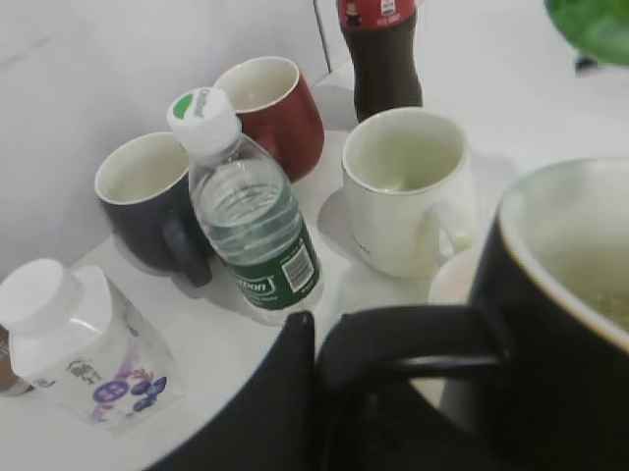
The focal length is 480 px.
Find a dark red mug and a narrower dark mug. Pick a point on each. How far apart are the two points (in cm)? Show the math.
Dark red mug: at (276, 112), depth ≈ 39.3 cm
Narrower dark mug: at (148, 201), depth ≈ 33.5 cm
Offset across the image ≈ 11.2 cm
Depth offset = 39.3 − 33.5 = 5.8 cm
Distance = √(offset across the image² + depth offset²) = √(11.2² + 5.8²) = 12.6 cm
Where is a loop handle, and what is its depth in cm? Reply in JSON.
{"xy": [413, 339], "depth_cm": 8.0}
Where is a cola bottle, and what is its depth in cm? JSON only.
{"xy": [383, 54], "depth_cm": 38.6}
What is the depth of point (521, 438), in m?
0.082
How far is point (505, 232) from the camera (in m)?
0.090
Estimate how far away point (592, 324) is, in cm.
6.8
